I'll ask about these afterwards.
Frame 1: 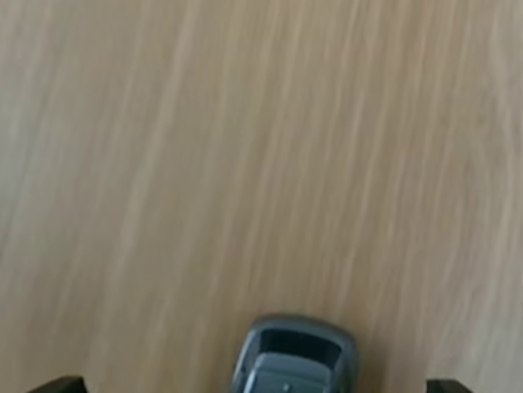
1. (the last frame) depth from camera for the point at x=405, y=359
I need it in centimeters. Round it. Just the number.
14
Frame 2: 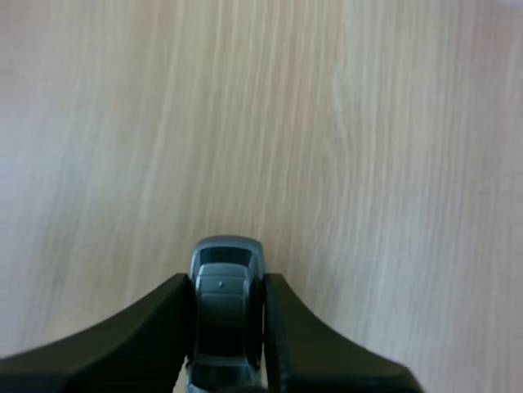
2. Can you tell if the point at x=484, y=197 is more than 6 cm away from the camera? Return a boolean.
True
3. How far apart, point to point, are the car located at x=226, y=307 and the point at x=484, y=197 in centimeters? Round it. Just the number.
13
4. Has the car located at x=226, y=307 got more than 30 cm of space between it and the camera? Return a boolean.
False
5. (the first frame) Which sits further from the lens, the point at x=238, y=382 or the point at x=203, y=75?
point at x=203, y=75
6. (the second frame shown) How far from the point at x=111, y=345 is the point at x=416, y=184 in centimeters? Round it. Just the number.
14
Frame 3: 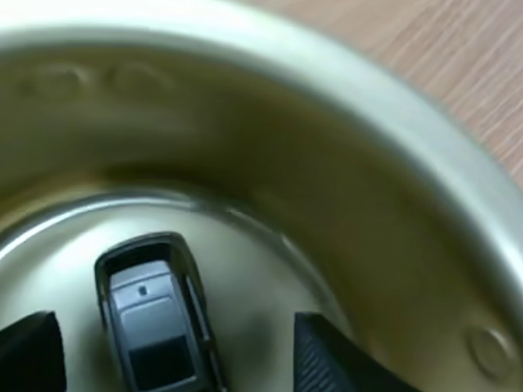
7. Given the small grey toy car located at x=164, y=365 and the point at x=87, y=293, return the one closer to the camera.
small grey toy car located at x=164, y=365
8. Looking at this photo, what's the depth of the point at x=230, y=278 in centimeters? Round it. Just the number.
14
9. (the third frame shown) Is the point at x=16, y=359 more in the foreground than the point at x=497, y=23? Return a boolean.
True
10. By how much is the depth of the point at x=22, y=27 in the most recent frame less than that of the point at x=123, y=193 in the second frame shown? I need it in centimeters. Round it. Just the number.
6
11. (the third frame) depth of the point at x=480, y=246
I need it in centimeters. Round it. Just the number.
9
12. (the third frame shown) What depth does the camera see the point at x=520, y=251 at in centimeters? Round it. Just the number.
8
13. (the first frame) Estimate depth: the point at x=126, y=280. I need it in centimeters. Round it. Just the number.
15
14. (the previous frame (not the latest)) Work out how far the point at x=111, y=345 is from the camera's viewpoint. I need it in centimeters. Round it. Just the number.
6
